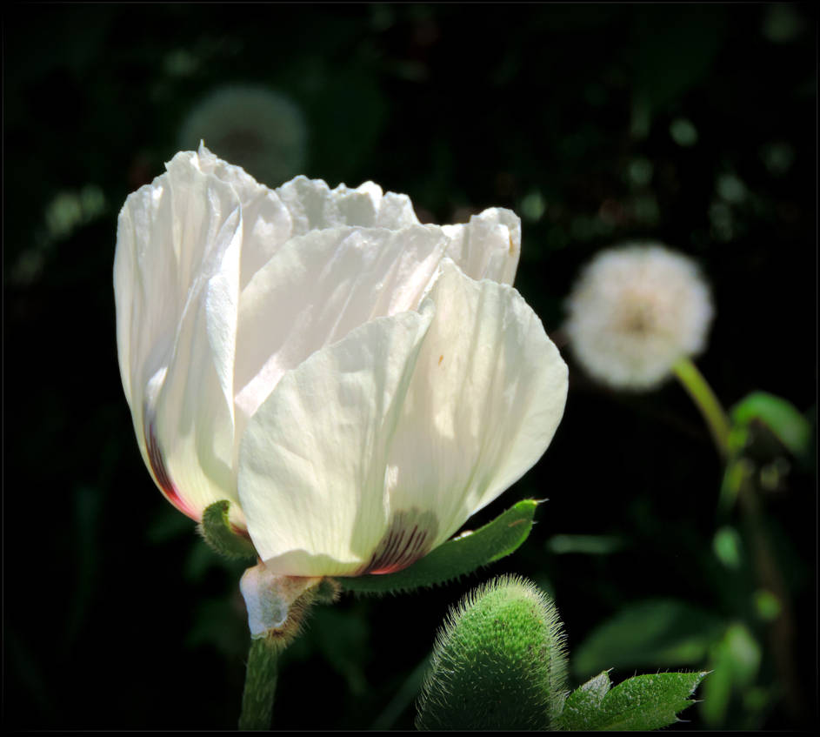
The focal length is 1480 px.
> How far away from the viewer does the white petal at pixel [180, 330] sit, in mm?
About 322 mm
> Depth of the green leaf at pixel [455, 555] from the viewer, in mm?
About 317 mm
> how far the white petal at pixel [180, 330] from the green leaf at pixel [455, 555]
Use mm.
About 77 mm
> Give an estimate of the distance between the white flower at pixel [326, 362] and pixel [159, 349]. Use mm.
About 54 mm
